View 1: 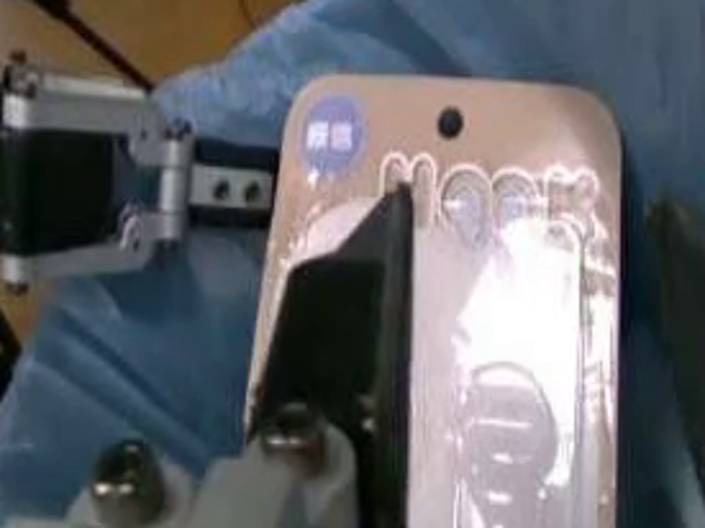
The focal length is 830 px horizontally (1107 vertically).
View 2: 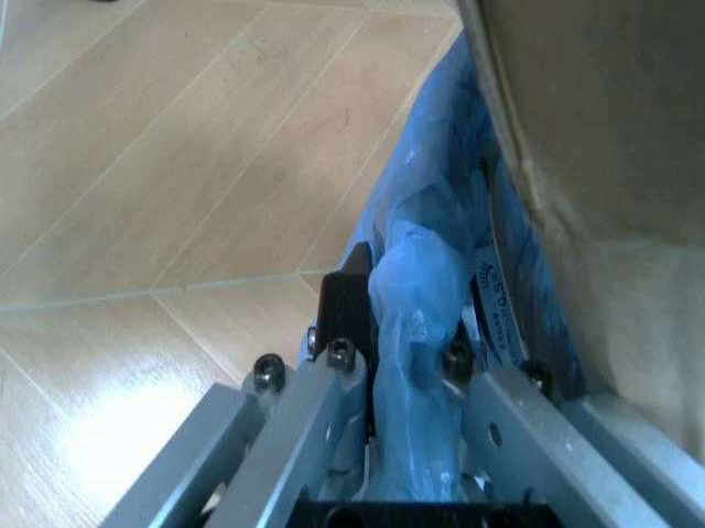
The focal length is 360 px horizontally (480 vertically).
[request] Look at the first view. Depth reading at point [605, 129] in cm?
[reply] Approximately 23.0 centimeters.
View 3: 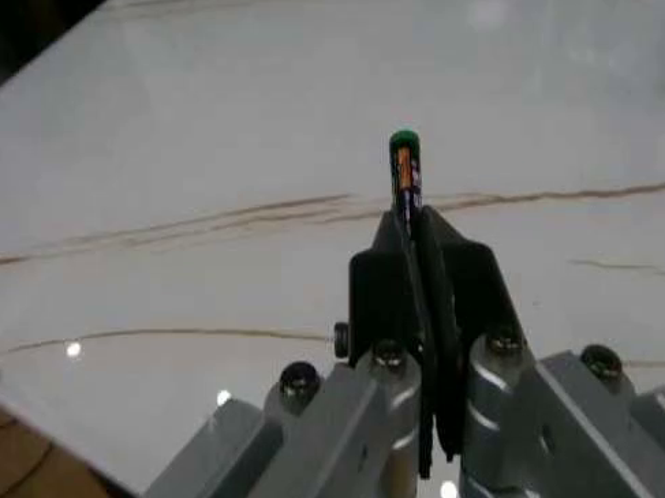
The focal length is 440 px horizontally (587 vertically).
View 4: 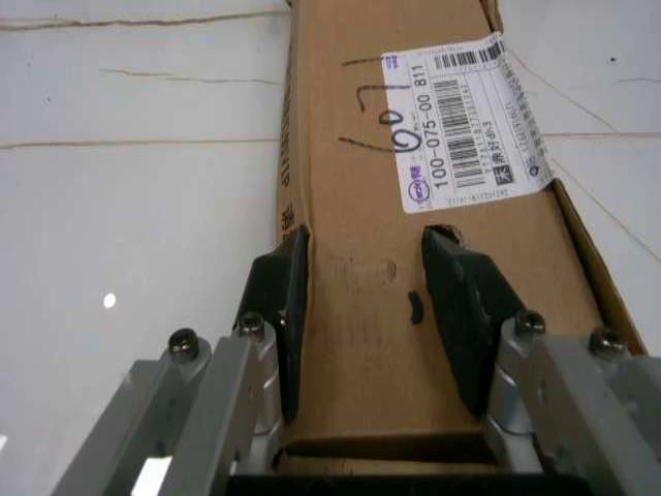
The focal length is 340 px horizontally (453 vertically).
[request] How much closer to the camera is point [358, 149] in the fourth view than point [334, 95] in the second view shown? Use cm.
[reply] 42.2 centimeters.
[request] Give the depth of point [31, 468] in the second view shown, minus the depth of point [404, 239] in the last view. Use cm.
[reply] 20.8 centimeters.
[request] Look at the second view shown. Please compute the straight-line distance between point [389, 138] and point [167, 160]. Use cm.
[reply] Approximately 34.3 centimeters.
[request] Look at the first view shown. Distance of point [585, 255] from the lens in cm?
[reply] Approximately 22.7 centimeters.
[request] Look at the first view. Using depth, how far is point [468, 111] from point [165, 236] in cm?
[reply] Approximately 10.6 centimeters.
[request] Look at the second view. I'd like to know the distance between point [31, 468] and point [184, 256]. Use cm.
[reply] Approximately 22.6 centimeters.
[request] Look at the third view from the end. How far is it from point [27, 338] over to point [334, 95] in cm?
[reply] Approximately 48.1 centimeters.
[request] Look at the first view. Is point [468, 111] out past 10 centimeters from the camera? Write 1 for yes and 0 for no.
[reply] 1
